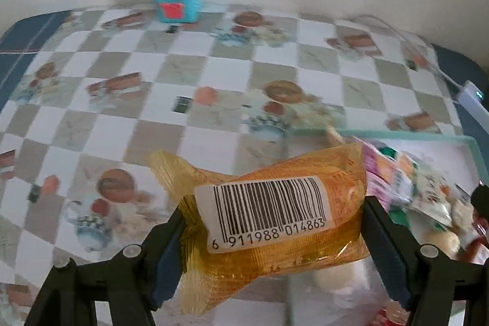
Assess: is the barcode near (249,214) too wide for a finger spread of 0.04 metres? Yes or no?
No
In camera-relative terms, what left/right, up/down and forward/back movement carries the translucent orange plastic snack packet near (291,215) to the position of the barcode near (249,214)? (Unit: m)
0.015 left, 0.002 up and 0.004 back
